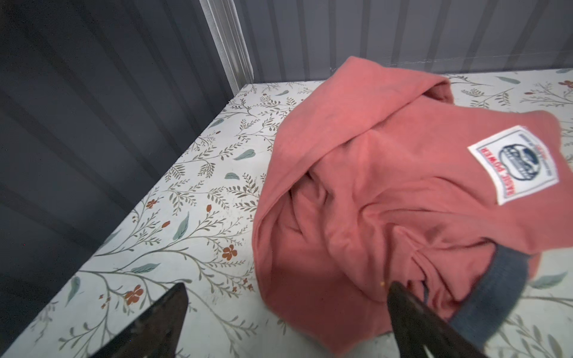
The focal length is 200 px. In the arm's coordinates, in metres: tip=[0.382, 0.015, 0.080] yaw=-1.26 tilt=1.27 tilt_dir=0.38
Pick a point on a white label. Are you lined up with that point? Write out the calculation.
White label: at (514, 157)
Spot straight below the gripper: (302, 327)
Gap right in the picture ~ 0.145 m
Gap up in the picture ~ 0.065 m
Picture right, in the arm's axes = (cos(yaw), sin(yaw)) = (cos(-1.26), sin(-1.26)) = (0.306, -0.952)
Picture up, in the arm's axes = (-sin(yaw), cos(yaw)) = (0.952, 0.306)
Move = gap right * picture right + gap up * picture up = 0.145 * (0.306, -0.952) + 0.065 * (0.952, 0.306) = (0.106, -0.118) m
Target = tip + move = (0.382, 0.015) + (0.106, -0.118) = (0.488, -0.103) m
Length of the move = sqrt(0.106**2 + (-0.118)**2) = 0.159 m
Lined up (within 0.02 m)? 0.159 >= 0.02, so no
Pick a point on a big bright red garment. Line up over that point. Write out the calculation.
Big bright red garment: at (379, 206)
Spot straight below the gripper: (302, 327)
Gap right in the picture ~ 0.063 m
Gap up in the picture ~ 0.054 m
Picture right, in the arm's axes = (cos(yaw), sin(yaw)) = (cos(-1.26), sin(-1.26)) = (0.306, -0.952)
Picture up, in the arm's axes = (-sin(yaw), cos(yaw)) = (0.952, 0.306)
Move = gap right * picture right + gap up * picture up = 0.063 * (0.306, -0.952) + 0.054 * (0.952, 0.306) = (0.071, -0.043) m
Target = tip + move = (0.382, 0.015) + (0.071, -0.043) = (0.453, -0.028) m
Length of the move = sqrt(0.071**2 + (-0.043)**2) = 0.083 m
Lined up before the move (within 0.02 m)? 0.083 >= 0.02, so no
